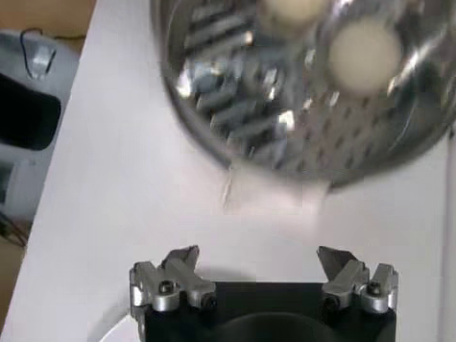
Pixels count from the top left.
**Question:** Please check if the baozi's width goes beyond 2.9 centimetres. Yes or no?
**Answer:** yes

**Question:** If I'm looking through this camera, how far away is the baozi? Answer in cm. Roughly is fine.
**Answer:** ~31 centimetres

